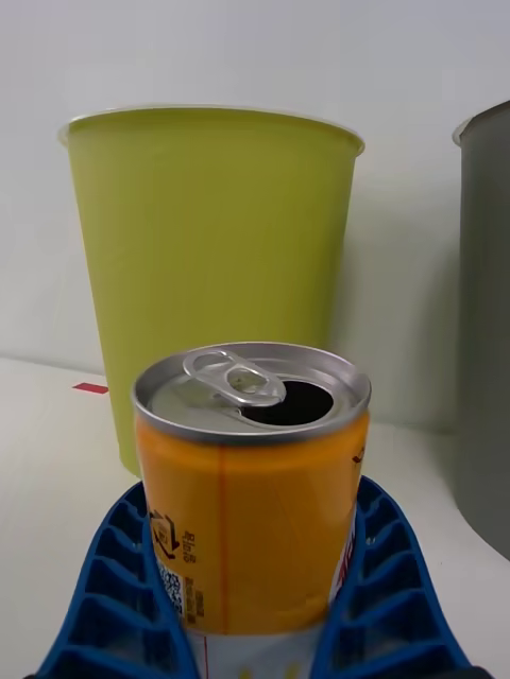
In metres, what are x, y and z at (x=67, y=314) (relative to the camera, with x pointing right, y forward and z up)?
(-0.234, 0.522, 0.033)

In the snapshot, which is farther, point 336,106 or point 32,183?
point 32,183

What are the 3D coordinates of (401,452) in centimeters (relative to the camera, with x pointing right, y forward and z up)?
(12.2, 34.3, -9.3)

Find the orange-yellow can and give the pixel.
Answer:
[253,482]

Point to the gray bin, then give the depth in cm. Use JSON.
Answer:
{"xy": [483, 318], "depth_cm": 21.7}

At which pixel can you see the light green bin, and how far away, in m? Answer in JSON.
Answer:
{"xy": [208, 255], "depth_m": 0.224}

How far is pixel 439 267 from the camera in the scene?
35.5cm

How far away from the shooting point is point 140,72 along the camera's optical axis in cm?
40.2

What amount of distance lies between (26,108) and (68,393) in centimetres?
32.0

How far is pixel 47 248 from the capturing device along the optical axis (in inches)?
19.87

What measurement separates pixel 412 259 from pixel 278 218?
0.185m

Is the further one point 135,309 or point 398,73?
point 398,73

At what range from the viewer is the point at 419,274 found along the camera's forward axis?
1.187 ft

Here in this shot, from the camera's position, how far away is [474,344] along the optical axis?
0.228 metres

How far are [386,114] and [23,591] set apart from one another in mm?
401

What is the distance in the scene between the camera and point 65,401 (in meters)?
0.429

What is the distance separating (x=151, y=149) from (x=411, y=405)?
12.50 inches

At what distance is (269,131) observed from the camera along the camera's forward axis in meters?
0.202

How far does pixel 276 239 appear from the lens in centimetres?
22.9

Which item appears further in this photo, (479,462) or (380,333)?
(380,333)
